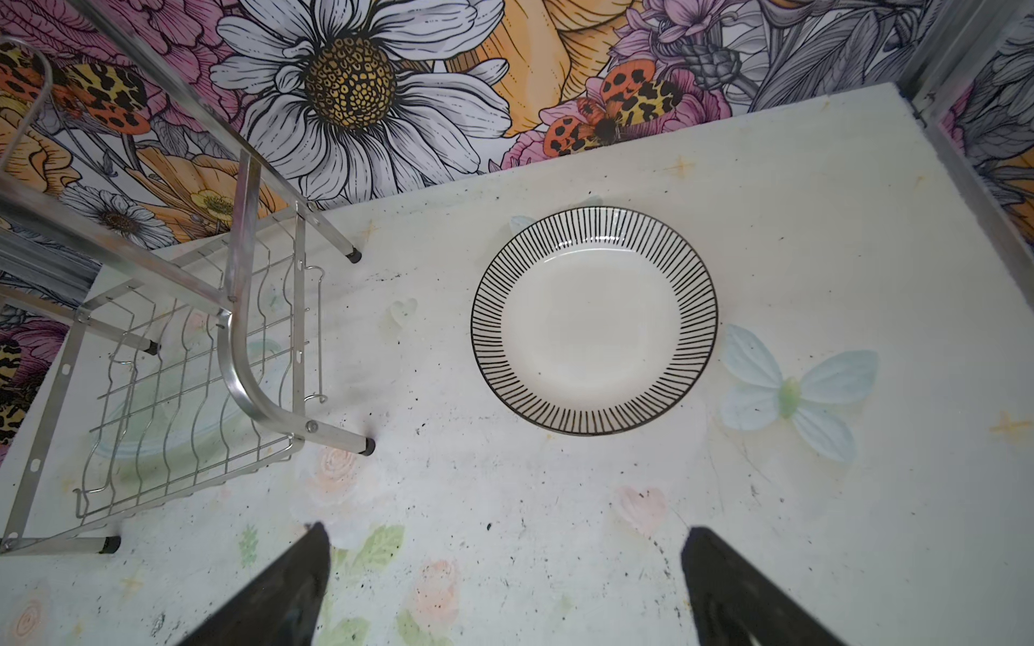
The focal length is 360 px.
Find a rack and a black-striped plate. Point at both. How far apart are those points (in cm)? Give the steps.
Rack: at (199, 330), depth ≈ 48.6 cm
Black-striped plate: at (594, 317), depth ≈ 34.4 cm
Gap across the image ≈ 49.5 cm
Depth gap = 48.6 − 34.4 = 14.2 cm
Straight-line distance = √(gap across the image² + depth gap²) = √(49.5² + 14.2²) = 51.5 cm
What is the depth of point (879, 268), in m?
0.30
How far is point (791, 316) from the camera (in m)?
0.30
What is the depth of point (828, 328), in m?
0.29
